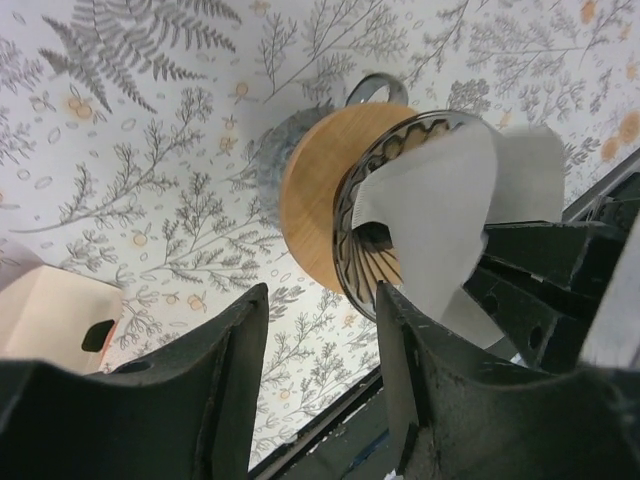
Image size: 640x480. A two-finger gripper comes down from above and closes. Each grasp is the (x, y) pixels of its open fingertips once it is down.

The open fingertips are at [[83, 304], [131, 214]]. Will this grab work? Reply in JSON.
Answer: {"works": false, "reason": "finger_hits_object"}

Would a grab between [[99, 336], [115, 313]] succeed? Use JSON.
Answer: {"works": false, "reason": "too_narrow"}

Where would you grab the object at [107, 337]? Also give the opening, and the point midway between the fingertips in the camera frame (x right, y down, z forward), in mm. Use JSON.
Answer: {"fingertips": [[72, 316], [128, 330]], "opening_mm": 39, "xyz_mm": [-166, 61, 288]}

